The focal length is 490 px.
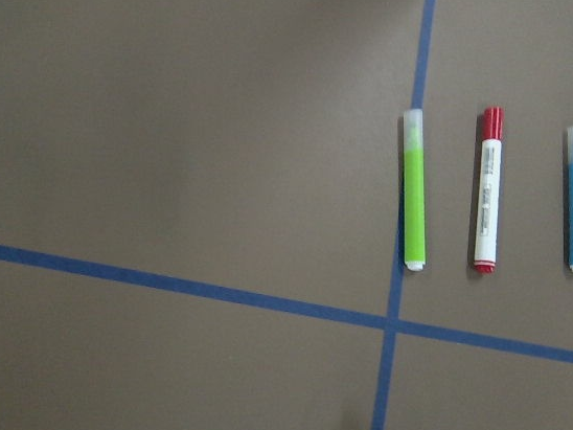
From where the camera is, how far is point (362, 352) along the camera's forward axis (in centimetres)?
36.4

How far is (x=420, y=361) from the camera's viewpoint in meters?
0.373

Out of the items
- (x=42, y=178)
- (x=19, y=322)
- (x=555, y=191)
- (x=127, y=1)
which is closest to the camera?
(x=19, y=322)

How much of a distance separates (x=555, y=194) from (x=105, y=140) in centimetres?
37.8

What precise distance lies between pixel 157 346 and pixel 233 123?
176mm

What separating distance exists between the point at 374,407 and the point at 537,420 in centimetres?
13.8

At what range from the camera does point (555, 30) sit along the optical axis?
467mm

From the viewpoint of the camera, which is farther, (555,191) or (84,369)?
(555,191)

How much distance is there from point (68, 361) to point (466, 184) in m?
0.336

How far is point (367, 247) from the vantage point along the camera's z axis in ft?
1.254

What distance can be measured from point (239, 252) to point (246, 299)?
0.035 m

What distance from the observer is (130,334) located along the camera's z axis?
0.331m

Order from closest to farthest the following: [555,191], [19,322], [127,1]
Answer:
[19,322] → [127,1] → [555,191]

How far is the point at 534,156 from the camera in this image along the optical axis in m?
0.434

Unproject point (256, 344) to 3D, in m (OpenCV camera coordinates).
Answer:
(-0.022, 0.094, 0.348)

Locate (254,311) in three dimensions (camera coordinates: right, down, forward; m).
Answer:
(-0.023, 0.070, 0.353)

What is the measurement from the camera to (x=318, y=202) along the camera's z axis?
38.1 cm

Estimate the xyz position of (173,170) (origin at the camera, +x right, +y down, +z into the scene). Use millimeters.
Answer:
(-85, -33, 361)

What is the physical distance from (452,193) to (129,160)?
26.0cm

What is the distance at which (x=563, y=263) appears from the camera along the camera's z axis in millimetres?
418

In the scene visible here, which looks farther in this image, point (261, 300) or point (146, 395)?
point (261, 300)

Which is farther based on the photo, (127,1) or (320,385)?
(127,1)

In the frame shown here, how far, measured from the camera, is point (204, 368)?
1.105 ft
